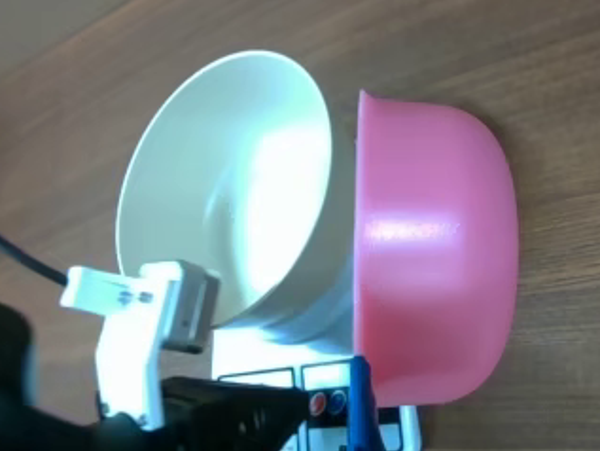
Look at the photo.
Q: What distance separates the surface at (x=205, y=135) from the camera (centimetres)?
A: Measured from the camera, the surface at (x=205, y=135) is 42.1 cm away.
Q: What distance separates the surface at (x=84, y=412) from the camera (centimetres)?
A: Measured from the camera, the surface at (x=84, y=412) is 54.8 cm away.
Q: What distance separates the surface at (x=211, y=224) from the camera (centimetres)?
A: Measured from the camera, the surface at (x=211, y=224) is 43.3 cm away.
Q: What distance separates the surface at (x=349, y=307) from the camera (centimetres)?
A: Measured from the camera, the surface at (x=349, y=307) is 37.1 cm away.
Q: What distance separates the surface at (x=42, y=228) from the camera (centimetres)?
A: Measured from the camera, the surface at (x=42, y=228) is 67.7 cm away.
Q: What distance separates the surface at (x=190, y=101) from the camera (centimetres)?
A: Measured from the camera, the surface at (x=190, y=101) is 40.8 cm away.
